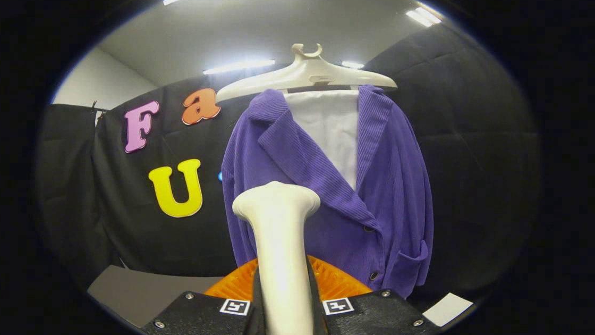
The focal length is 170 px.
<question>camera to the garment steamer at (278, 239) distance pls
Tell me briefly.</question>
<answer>The garment steamer at (278, 239) sits about 0.116 m away.</answer>
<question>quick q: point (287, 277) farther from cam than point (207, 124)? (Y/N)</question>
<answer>N.</answer>
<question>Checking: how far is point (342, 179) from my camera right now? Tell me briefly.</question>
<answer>Looks like 0.252 m.</answer>
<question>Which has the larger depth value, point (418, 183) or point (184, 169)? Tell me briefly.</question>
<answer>It's point (184, 169).</answer>
